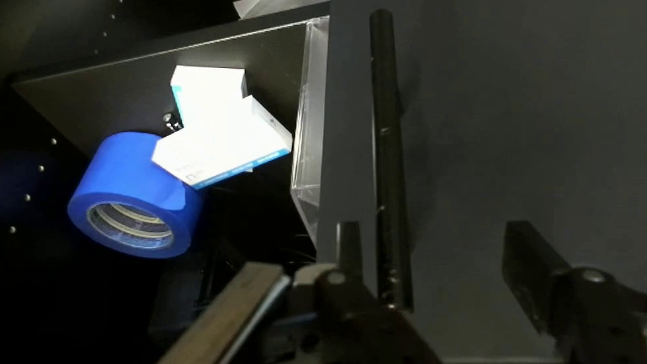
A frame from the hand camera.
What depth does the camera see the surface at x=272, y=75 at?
40.9 centimeters
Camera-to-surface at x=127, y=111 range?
45.5 centimeters
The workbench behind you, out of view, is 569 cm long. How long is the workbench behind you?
569 cm
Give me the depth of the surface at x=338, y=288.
11.7 centimeters
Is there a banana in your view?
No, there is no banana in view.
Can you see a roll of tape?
Yes, you can.
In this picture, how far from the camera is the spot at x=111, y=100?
44.6 centimeters
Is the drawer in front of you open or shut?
It's open.
